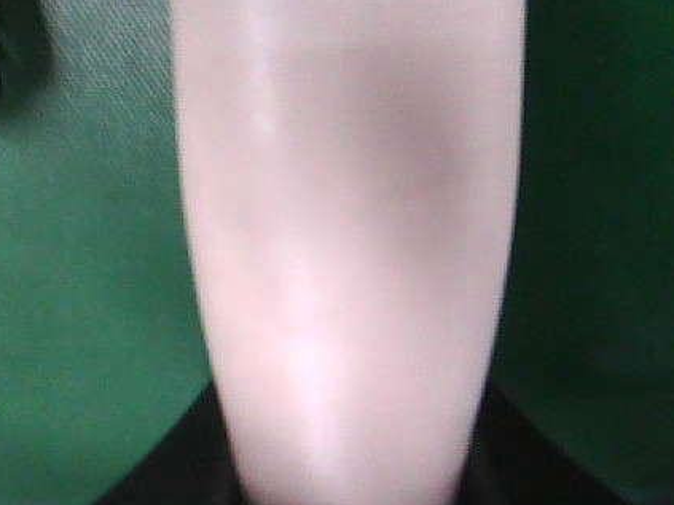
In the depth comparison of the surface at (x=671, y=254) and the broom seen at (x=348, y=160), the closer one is the broom seen at (x=348, y=160).
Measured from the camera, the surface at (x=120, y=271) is 0.185 m away.
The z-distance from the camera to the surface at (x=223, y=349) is 0.090 m.
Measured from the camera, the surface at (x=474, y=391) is 0.091 m away.
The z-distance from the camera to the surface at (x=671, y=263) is 0.186 m.
